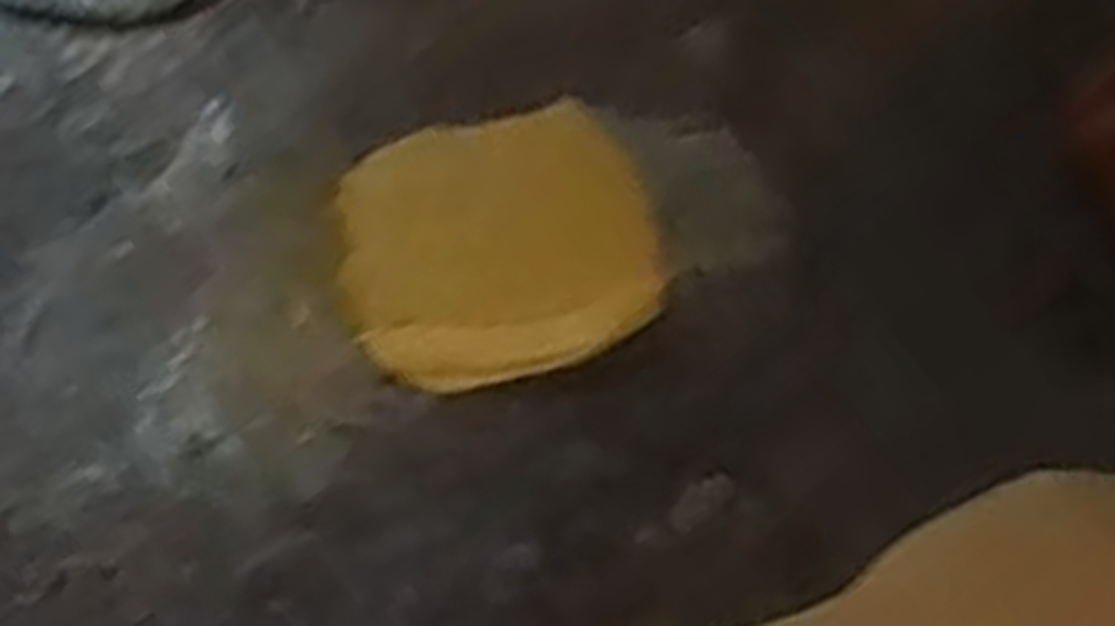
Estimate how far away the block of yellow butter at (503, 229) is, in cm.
53.7
